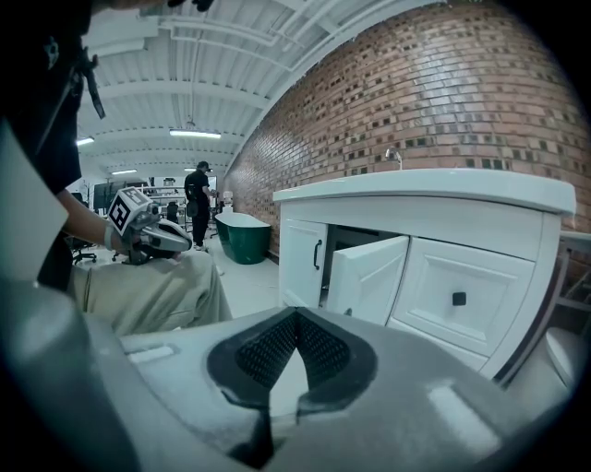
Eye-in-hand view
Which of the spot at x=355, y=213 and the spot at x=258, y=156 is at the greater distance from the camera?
The spot at x=258, y=156
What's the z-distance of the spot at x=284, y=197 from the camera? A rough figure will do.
Roughly 66 centimeters
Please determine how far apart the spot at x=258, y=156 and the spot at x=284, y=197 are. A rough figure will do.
Roughly 207 centimeters
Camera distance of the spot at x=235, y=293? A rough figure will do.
Roughly 112 centimeters
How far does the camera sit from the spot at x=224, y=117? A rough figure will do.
Roughly 234 centimeters
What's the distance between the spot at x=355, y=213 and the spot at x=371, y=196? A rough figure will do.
Roughly 7 centimeters
